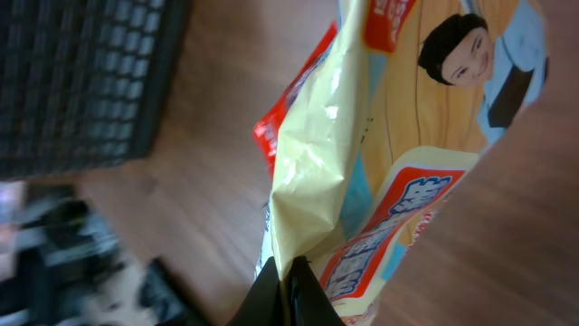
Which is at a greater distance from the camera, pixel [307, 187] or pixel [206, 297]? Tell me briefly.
Farther: pixel [206, 297]
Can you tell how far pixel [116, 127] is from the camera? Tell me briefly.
About 47.7 centimeters.
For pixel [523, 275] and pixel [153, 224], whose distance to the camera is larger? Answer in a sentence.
It's pixel [153, 224].
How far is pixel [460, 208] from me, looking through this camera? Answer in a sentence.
I'd say 24.7 centimeters.
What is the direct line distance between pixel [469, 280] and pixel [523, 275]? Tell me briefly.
Close to 3.7 centimeters.
